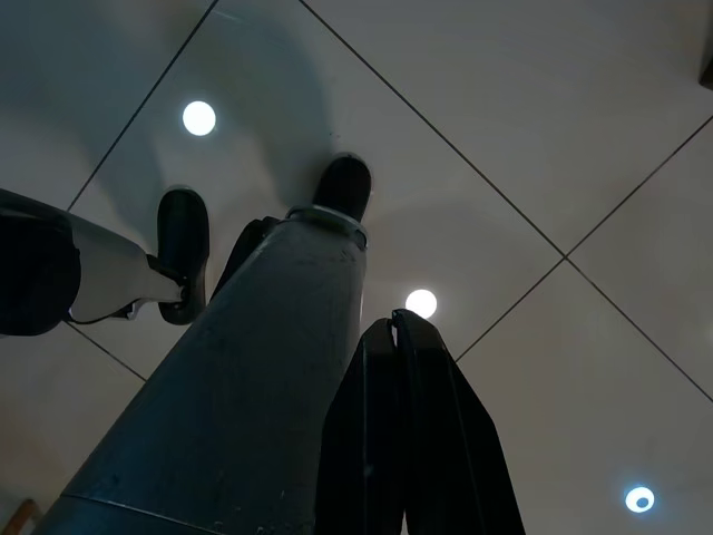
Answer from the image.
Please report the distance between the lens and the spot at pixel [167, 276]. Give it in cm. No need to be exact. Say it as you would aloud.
Fifty centimetres
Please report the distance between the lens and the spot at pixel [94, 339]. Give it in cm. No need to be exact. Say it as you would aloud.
Sixty-six centimetres
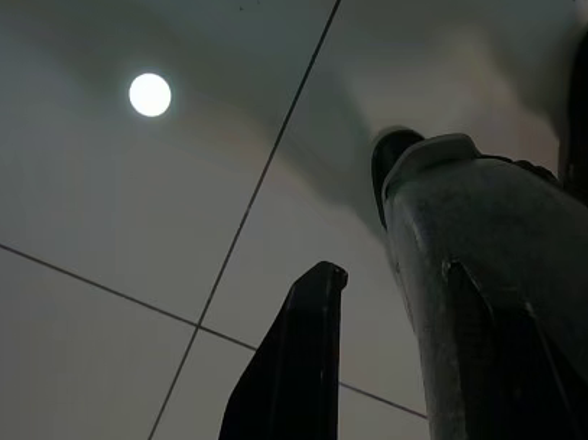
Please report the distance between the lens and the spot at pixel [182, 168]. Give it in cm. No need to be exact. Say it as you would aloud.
Sixty centimetres
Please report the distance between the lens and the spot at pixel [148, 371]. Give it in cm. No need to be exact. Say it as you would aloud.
Sixty-seven centimetres
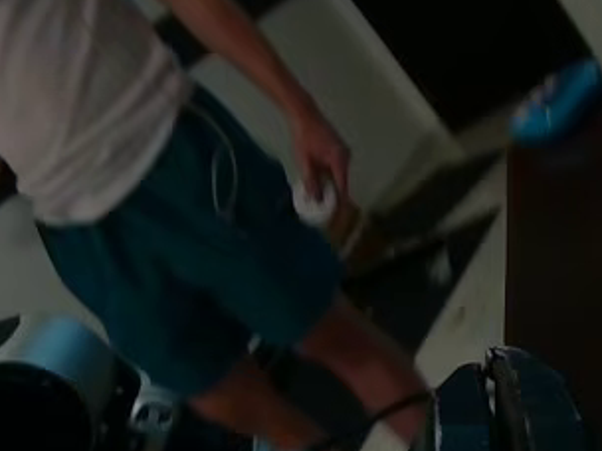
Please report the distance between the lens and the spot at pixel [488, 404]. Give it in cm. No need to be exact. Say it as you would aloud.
Nine centimetres
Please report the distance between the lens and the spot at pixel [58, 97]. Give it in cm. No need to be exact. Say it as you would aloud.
One hundred fourteen centimetres
